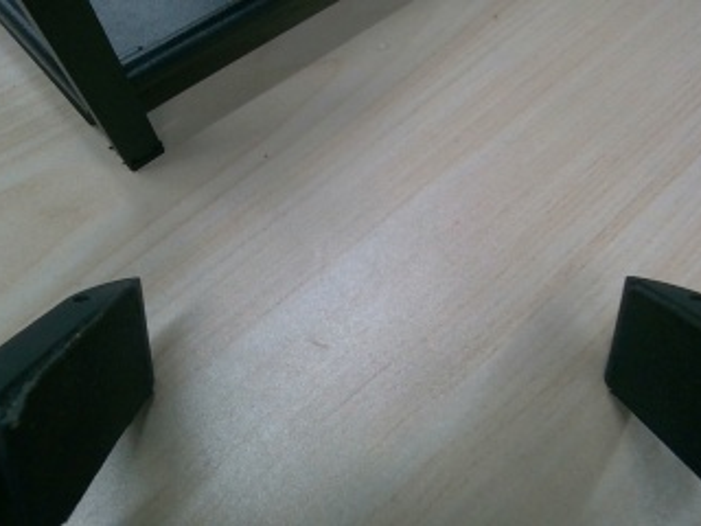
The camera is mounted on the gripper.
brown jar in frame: False.
